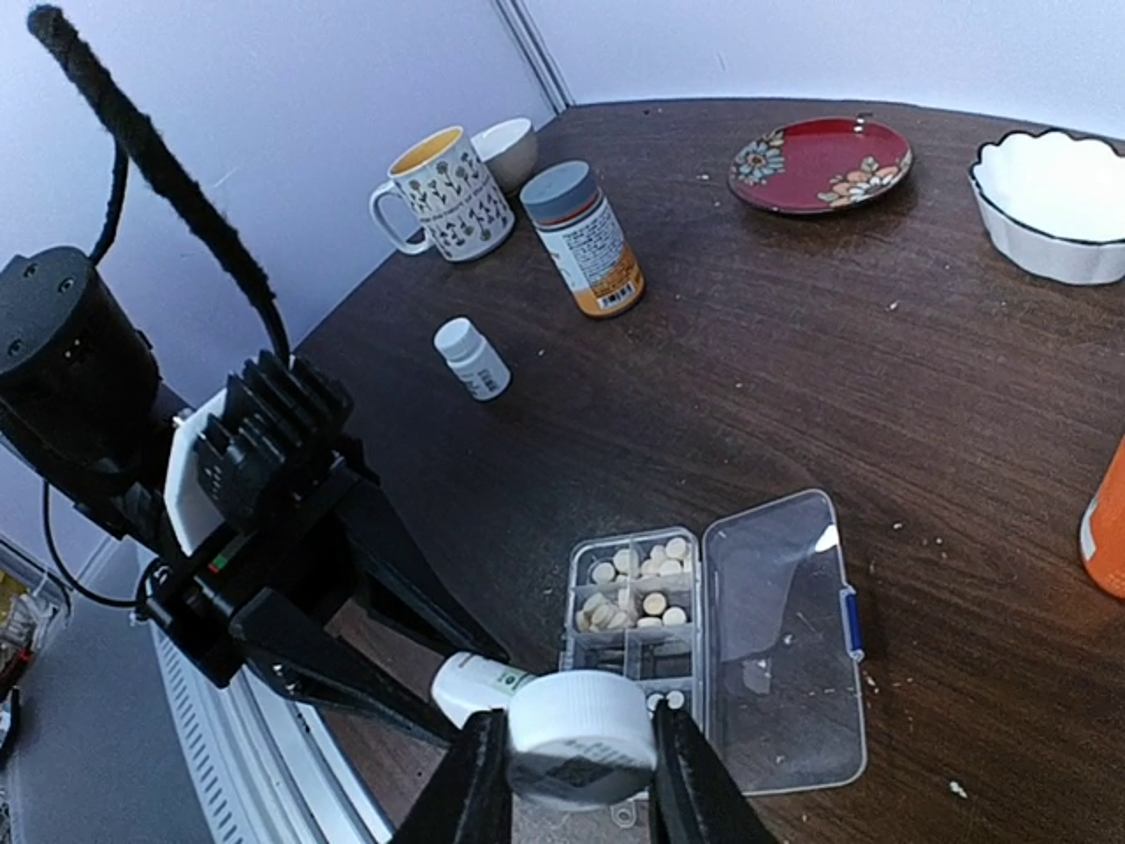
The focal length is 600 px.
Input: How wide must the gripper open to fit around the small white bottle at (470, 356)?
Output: 31 millimetres.
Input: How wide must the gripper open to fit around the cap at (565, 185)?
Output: 49 millimetres.
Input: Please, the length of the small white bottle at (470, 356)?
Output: 64 millimetres.
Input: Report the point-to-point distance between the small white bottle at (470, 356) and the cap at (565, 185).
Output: 133 millimetres.
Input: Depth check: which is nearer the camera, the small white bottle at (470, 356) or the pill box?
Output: The pill box.
